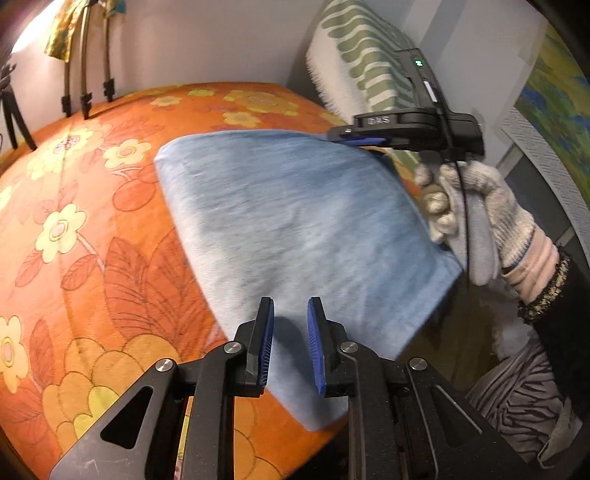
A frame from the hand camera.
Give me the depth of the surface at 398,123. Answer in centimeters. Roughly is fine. 16
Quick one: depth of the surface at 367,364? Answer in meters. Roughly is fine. 0.06
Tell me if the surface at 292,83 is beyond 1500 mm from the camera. Nope.
